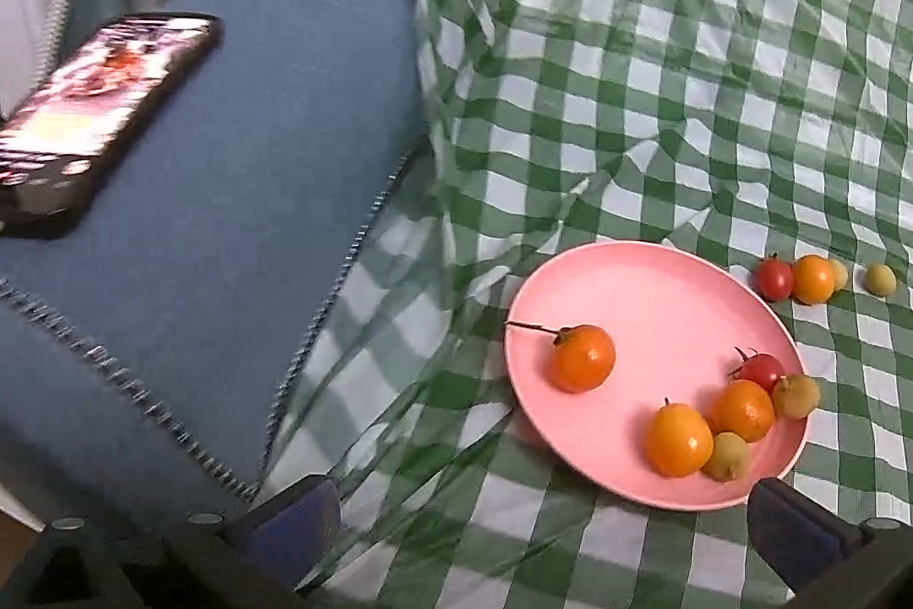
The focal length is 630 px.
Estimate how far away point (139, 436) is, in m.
0.183
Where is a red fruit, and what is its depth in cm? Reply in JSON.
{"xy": [773, 278], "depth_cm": 46.3}
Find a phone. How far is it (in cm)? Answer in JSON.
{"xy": [40, 171], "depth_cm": 18.0}
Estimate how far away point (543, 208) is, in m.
0.475
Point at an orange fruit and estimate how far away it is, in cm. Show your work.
Location: (744, 412)
Endpoints: (734, 432), (758, 385)
Size in the image = √((758 − 734)² + (432 − 385)²) = 53 px
Real size ≈ 3.2 cm
Depth = focal length × real size / size in the image = 630 × 3.2 / 53 = 38.0 cm
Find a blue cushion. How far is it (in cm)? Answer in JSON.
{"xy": [115, 365], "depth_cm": 18.0}
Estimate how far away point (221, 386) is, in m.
0.228
